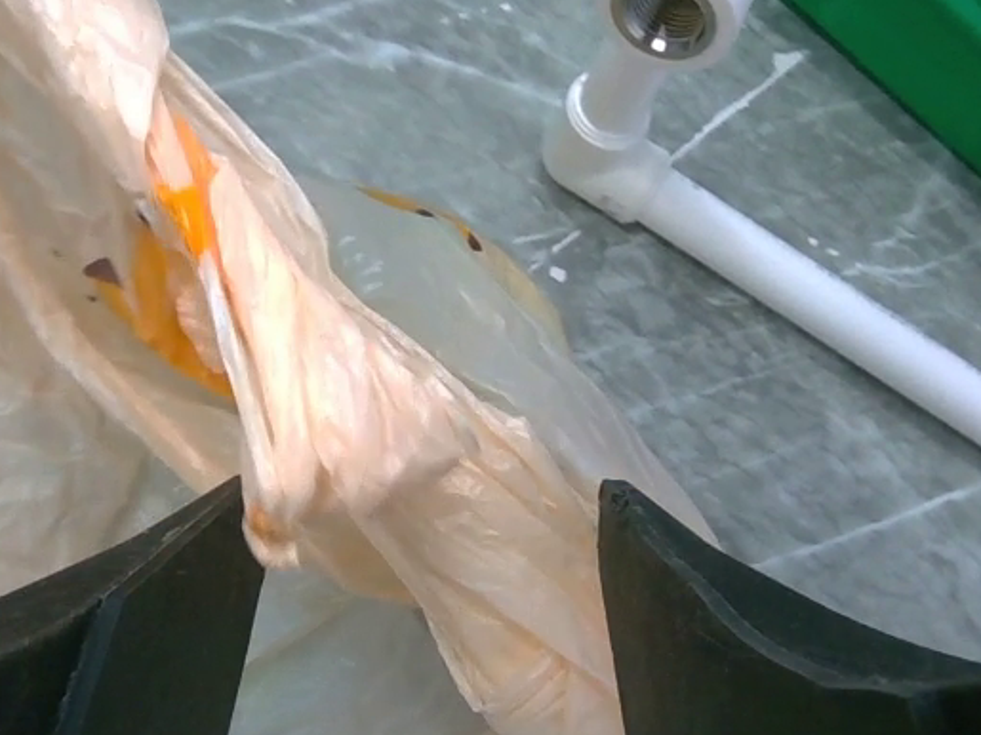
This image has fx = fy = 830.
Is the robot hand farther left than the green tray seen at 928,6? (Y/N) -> Y
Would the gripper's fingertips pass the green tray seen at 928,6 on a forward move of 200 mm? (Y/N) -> N
